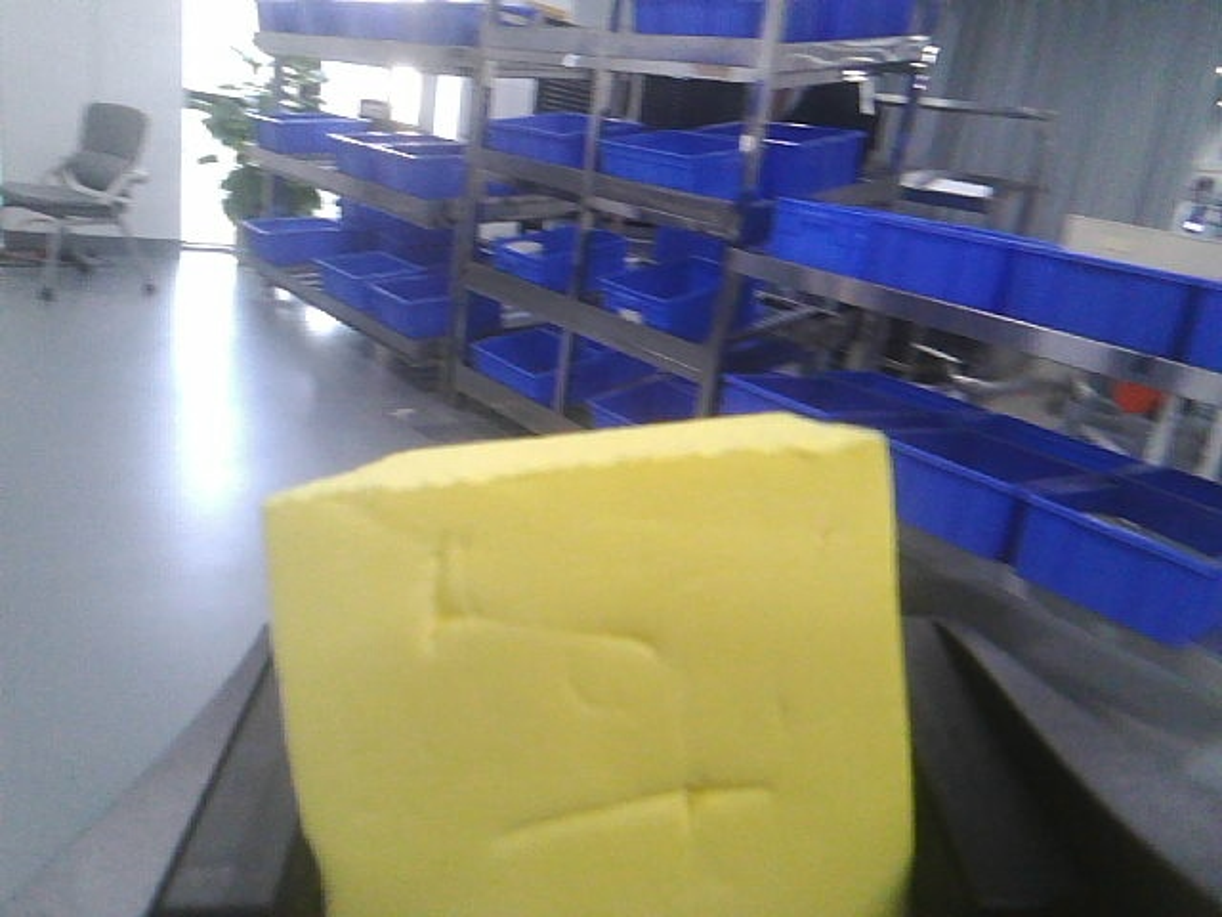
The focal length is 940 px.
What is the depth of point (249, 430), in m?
3.139
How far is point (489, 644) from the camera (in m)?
0.077
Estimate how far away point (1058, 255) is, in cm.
181.3
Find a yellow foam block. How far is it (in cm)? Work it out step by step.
Location: (592, 650)
Endpoints: (282, 703), (901, 660)
Size in pixels = √((901 - 282)² + (703 - 660)²) = 620 px
Real size ≈ 5.3 cm
Depth = focal length × real size / size in pixels = 940 × 5.3 / 620 = 8.0 cm
